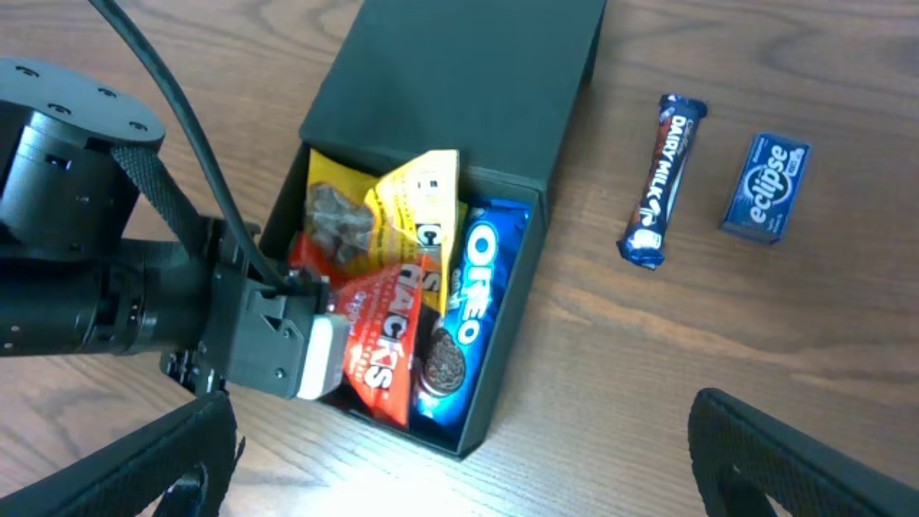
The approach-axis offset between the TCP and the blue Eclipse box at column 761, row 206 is 25 centimetres.
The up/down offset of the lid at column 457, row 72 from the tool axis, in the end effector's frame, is 5 centimetres up.
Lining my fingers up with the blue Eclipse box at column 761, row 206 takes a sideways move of 22 centimetres to the right.
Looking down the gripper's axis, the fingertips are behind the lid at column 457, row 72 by 31 centimetres.
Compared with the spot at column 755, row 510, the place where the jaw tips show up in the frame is higher.
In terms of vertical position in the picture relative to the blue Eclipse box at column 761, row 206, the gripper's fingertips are further down.
